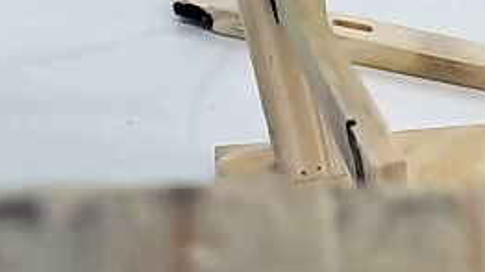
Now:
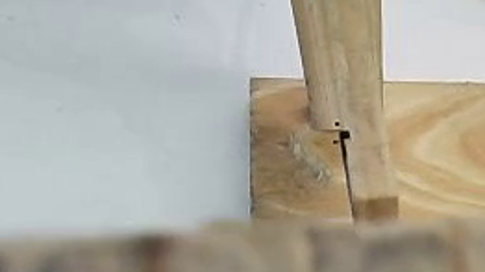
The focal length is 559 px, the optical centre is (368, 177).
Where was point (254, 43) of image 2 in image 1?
[205, 137]
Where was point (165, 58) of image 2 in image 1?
[116, 156]
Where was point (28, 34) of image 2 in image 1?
out of view
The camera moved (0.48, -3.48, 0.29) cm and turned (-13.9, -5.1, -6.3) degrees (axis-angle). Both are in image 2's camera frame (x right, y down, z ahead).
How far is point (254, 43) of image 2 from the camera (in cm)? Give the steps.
In image 1: (205, 137)
Lens distortion: small
With the camera's turn undone = (205, 137) rotated by (13.9, 5.1, 6.3) degrees = (264, -18)
Shift in y = -18 - 43 = -61 px
Pixels from centre = -18 - 177 = -195 px
Depth = (focal length * move down - pixels from centre * move ahead) / shift = (559 * (-3.48) - (-195) * 0.29) / (-61) = (-1945.32 - (-56.55)) / (-61) = -1888.77 / (-61) = 31.0 cm
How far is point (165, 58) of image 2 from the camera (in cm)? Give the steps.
In image 1: (116, 156)
Lens distortion: small
With the camera's turn undone = (116, 156) rotated by (13.9, 5.1, 6.3) degrees = (175, -6)
Shift in y = -6 - 58 = -64 px
Pixels from centre = -6 - 177 = -183 px
Depth = (focal length * move down - pixels from centre * move ahead) / shift = (559 * (-3.48) - (-183) * 0.29) / (-64) = (-1945.32 - (-53.07)) / (-64) = -1892.25 / (-64) = 29.6 cm
